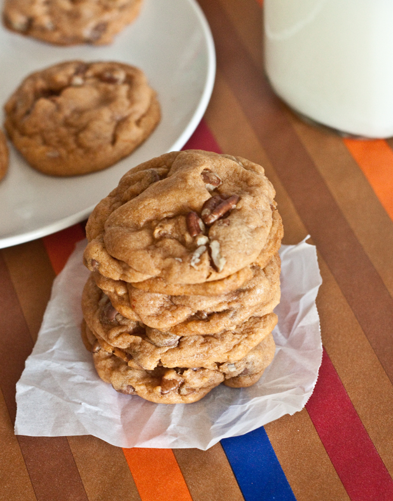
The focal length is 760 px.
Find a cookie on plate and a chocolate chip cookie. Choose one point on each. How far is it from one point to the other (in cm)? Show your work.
Cookie on plate: pixel (81, 116), depth ≈ 39.1 cm
Chocolate chip cookie: pixel (182, 219), depth ≈ 28.2 cm
Offset in the image plane ≈ 7.9 cm
Depth offset = 39.1 - 28.2 = 10.9 cm
Total distance = √(offset in the image plane² + depth offset²) = √(7.9² + 10.9²) = 13.5 cm
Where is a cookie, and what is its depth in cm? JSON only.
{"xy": [172, 344], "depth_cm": 29.9}
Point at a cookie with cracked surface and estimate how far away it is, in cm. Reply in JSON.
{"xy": [177, 376], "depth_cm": 30.9}
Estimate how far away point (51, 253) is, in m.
0.372
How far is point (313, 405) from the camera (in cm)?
32.7
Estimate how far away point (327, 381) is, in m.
0.332
